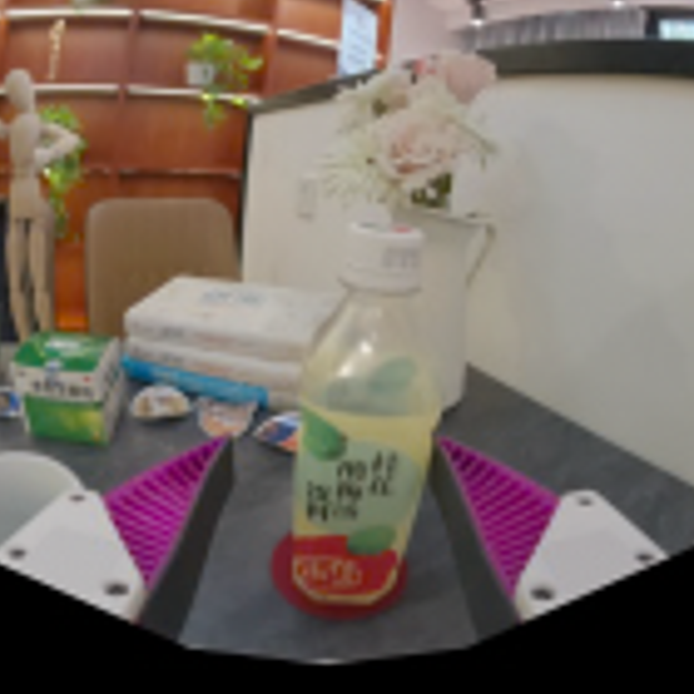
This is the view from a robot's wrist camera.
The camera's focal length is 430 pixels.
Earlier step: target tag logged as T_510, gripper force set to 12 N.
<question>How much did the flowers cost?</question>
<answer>I can't tell the flowers' price from a photo.</answer>
<question>Who's closer to the camera, the spot at pixel <433, 101> or the small bottle at pixel <364, 453>?</question>
<answer>small bottle at pixel <364, 453></answer>
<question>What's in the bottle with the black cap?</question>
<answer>The bottle's cap is white, not black, and it holds a pale yellow liquid.</answer>
<question>What's the distance from my viewpoint to the spot at pixel <354, 636>, in centimeters? A rough figure will do. Digits only.</question>
<answer>21</answer>
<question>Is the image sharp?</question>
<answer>No, it looks blurry and low in resolution, so small print is hard to read.</answer>
<question>closer one? the spot at pixel <71, 384> / the dark grey table at pixel <592, 438></question>
<answer>spot at pixel <71, 384></answer>
<question>Tell me if the spot at pixel <200, 136> is nearer to the camera than 100 cm. Yes or no?</question>
<answer>No.</answer>
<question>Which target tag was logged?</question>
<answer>T_510</answer>
